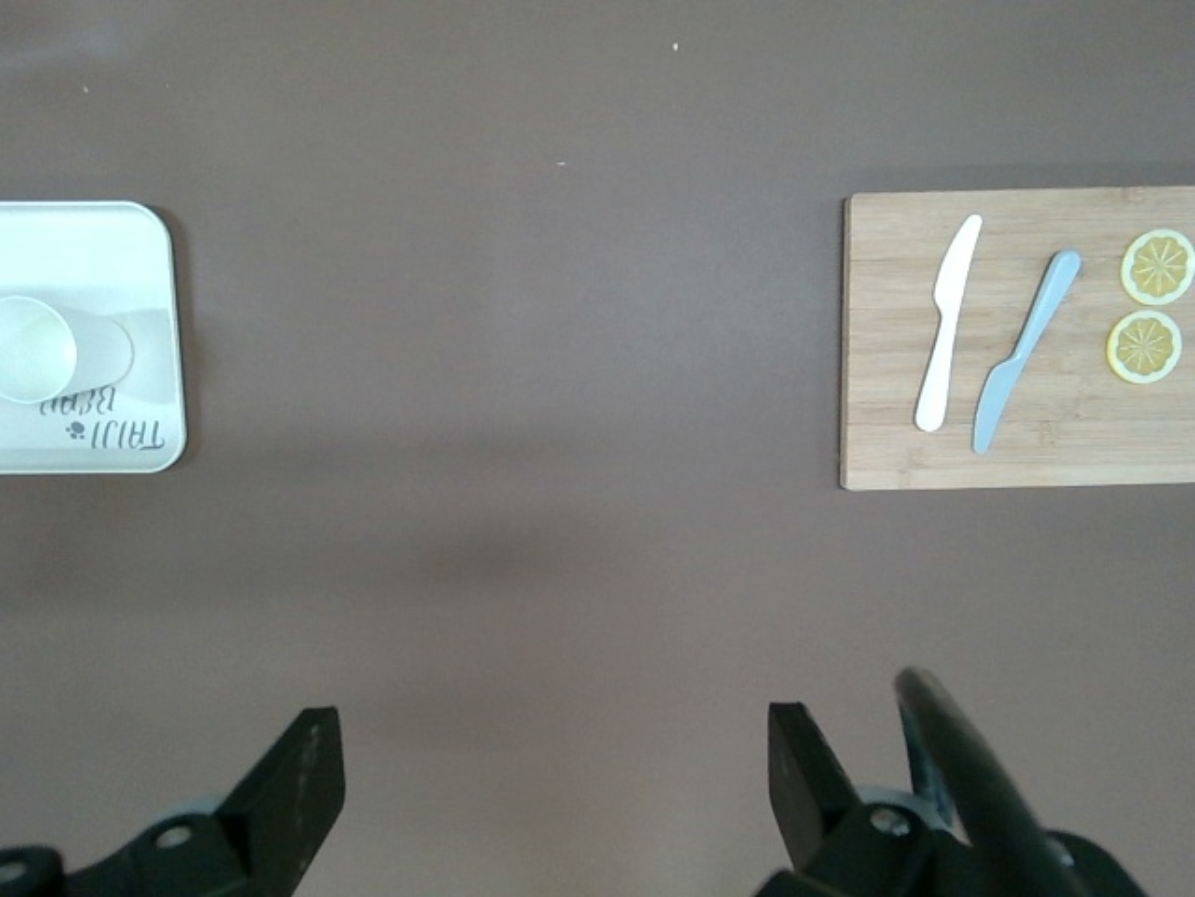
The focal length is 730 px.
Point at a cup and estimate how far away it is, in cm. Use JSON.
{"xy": [60, 350], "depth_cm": 56.9}
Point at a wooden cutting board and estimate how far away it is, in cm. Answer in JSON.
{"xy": [1076, 425], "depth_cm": 59.1}
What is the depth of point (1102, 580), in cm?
61.8
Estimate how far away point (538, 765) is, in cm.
64.3
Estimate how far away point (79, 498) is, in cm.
61.4
